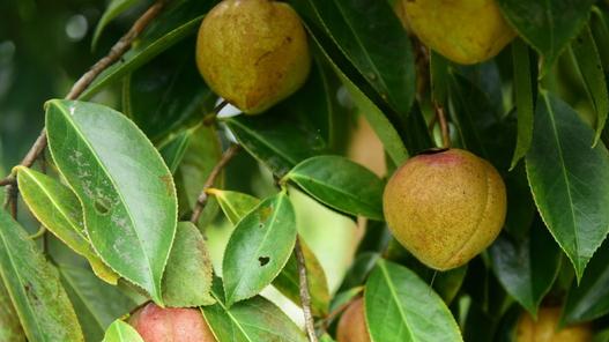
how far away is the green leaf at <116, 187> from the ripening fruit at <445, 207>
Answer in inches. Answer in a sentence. The estimated distance from the green leaf at <116, 187> to the ripening fruit at <445, 207> is 5.2 in.
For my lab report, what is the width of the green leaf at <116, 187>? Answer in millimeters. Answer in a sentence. To grasp the green leaf at <116, 187>, the gripper must open about 35 mm.
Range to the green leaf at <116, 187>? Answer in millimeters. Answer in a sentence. Seen from the camera, the green leaf at <116, 187> lies at a depth of 565 mm.
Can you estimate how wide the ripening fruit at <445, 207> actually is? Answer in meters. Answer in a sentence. For the ripening fruit at <445, 207>, the width is 0.050 m.
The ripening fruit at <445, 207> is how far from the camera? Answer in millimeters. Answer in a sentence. From the lens, the ripening fruit at <445, 207> is about 591 mm away.
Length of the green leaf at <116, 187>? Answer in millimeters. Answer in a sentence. In real life, the green leaf at <116, 187> is about 85 mm long.
